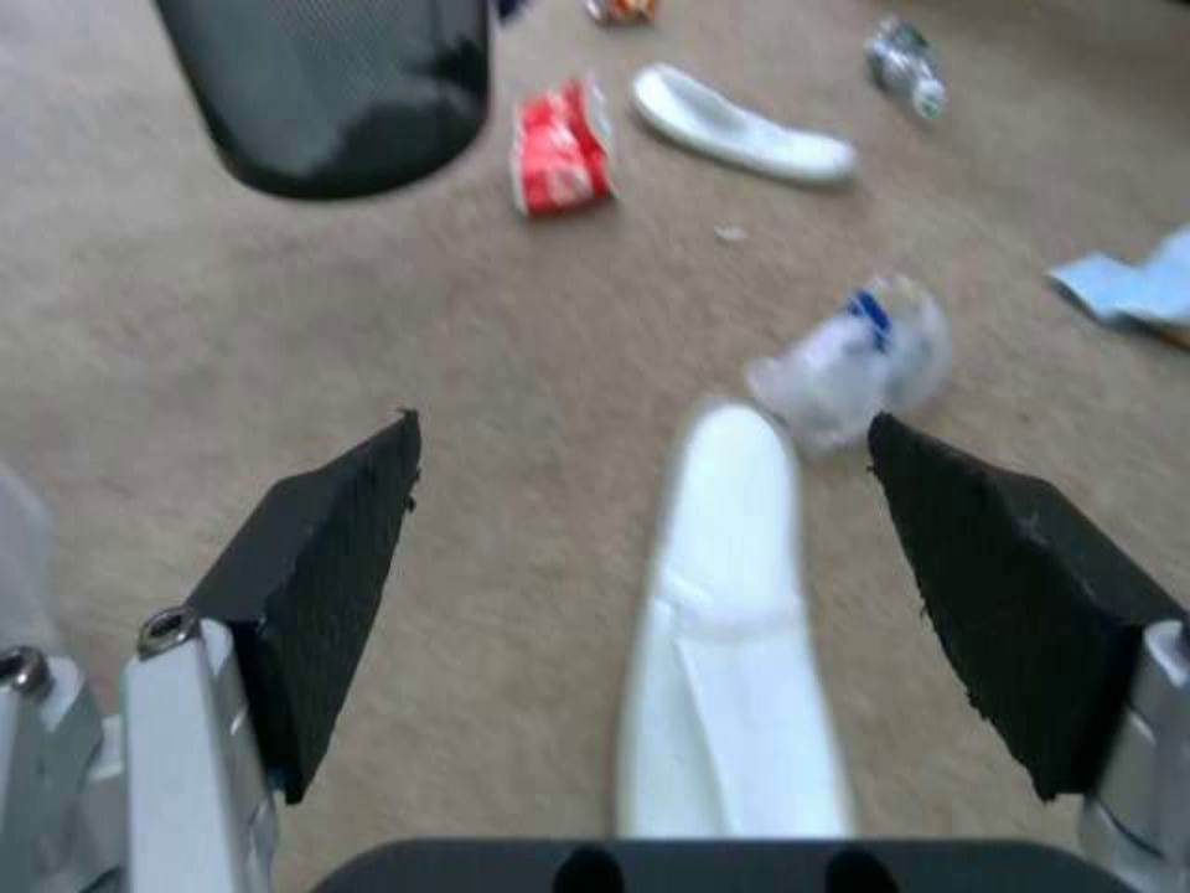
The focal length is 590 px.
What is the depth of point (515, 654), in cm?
33.1
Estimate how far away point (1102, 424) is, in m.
0.46
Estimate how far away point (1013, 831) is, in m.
0.29
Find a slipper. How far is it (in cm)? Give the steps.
Position in the image: (696, 115)
Edges: (634, 87), (845, 179)
Size in the image = sqrt((845 - 634)^2 + (179 - 87)^2) = 230 px
Real size: about 26.1 cm
Distance from the camera = focal length * real size / size in the image = 590 * 26.1 / 230 = 67.0 cm
